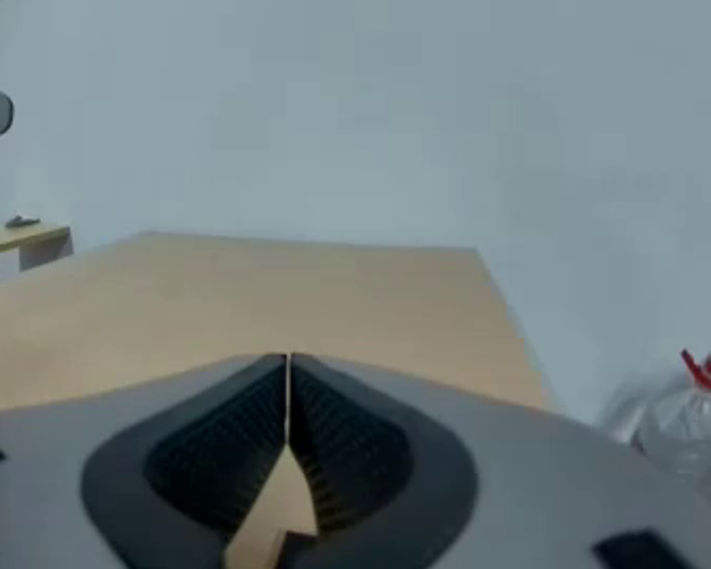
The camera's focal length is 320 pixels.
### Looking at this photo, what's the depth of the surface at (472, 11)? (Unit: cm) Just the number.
52.0

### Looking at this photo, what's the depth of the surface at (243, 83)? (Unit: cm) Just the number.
64.9

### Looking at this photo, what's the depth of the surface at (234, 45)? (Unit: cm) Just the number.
60.9

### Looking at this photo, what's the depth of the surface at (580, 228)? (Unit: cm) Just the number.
67.2

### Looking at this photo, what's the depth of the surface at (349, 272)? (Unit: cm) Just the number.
59.8

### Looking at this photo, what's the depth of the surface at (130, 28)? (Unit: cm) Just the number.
60.5

